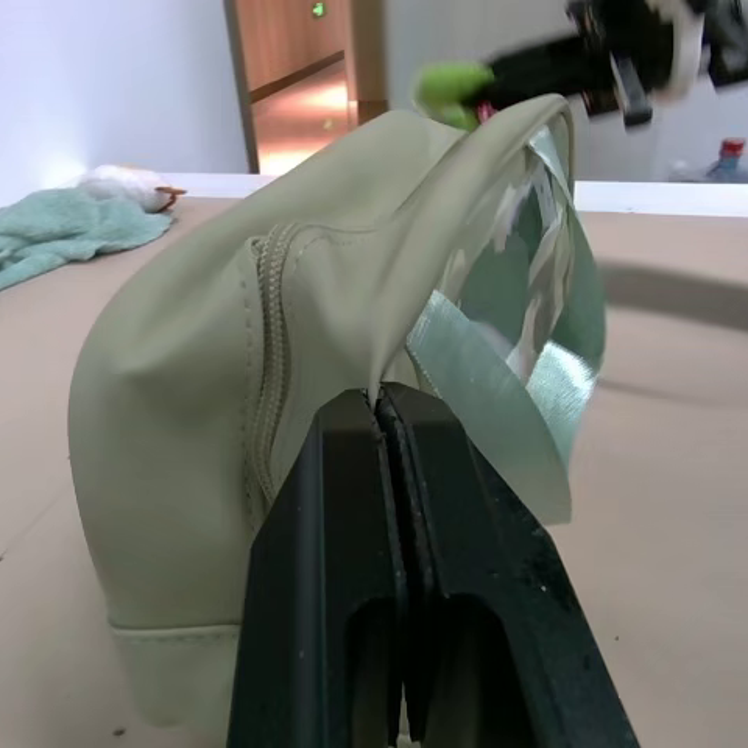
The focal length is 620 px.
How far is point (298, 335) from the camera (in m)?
0.11
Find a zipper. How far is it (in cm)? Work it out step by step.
Location: (268, 250)
Edges: (262, 491), (275, 228)
Size in pixels = sqrt((275 - 262)^2 + (491 - 228)^2) = 263 px
True size: about 5.2 cm
Depth = focal length * true size / size in pixels = 620 * 5.2 / 263 = 12.3 cm
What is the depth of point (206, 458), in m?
0.12
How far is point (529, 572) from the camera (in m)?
0.06
